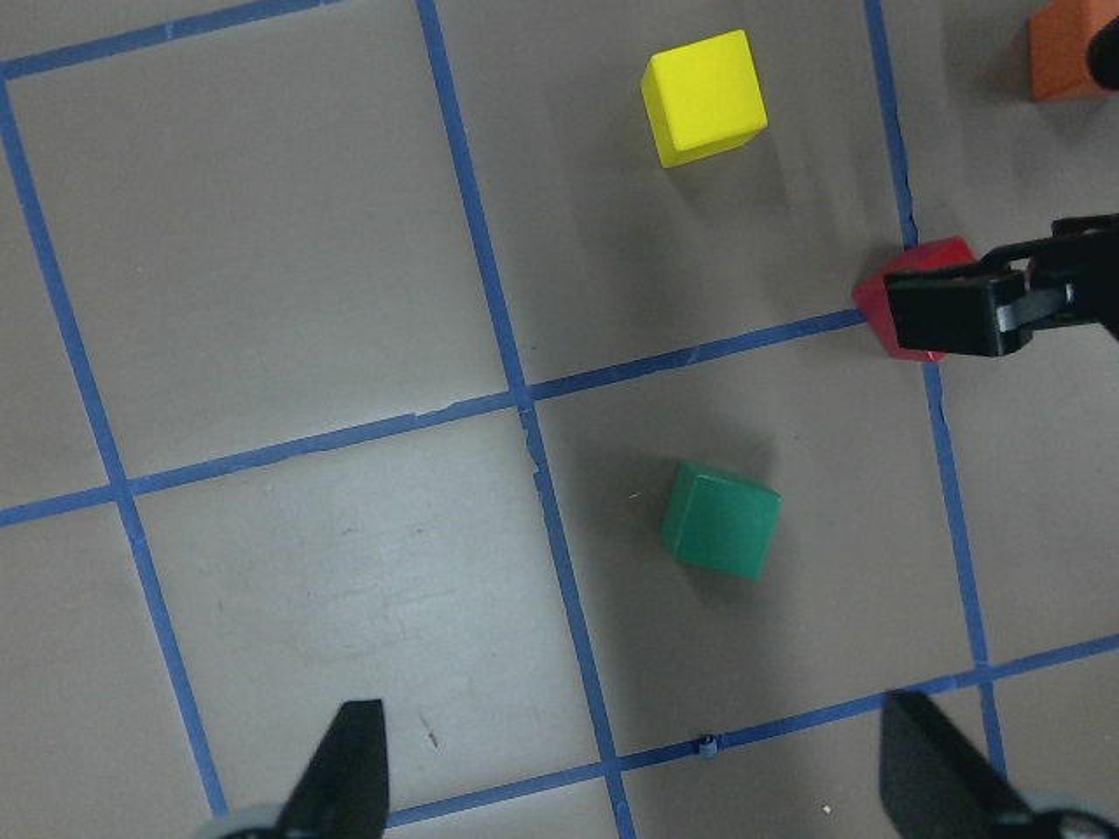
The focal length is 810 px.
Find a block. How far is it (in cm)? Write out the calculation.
Position in the image: (721, 520)
Opposite edges: (668, 506), (772, 535)
Span in the image = √((772 − 668)² + (535 − 506)²) = 108 px
Real span ≈ 6.0 cm
Depth = focal length × real span / span in the image = 810 × 6.0 / 108 = 45.0 cm
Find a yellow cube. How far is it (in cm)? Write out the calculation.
Position in the image: (701, 88)
Opposite edges: (648, 114), (758, 83)
Span in the image = √((758 − 648)² + (114 − 83)²) = 114 px
Real span ≈ 5.8 cm
Depth = focal length × real span / span in the image = 810 × 5.8 / 114 = 41.2 cm
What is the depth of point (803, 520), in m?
0.490
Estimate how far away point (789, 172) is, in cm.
46.5
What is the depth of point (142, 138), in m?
0.448
